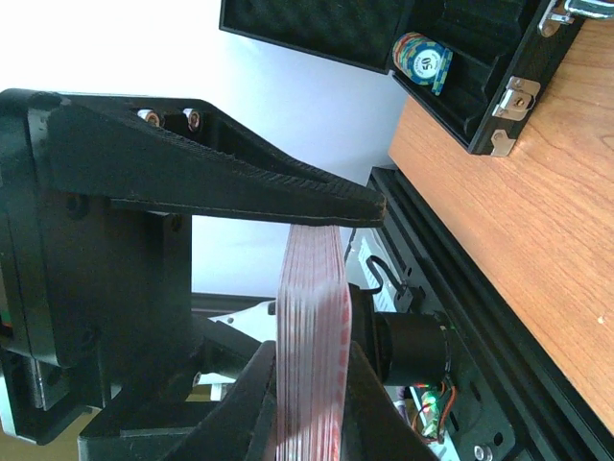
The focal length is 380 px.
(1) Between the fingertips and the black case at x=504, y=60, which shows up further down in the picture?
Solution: The fingertips are further down in the picture.
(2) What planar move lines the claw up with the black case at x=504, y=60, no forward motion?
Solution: About 0.125 m right and 0.066 m up.
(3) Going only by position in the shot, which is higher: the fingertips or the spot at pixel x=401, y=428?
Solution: The fingertips are higher in the shot.
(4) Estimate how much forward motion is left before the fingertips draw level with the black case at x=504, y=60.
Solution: 0.200 m.
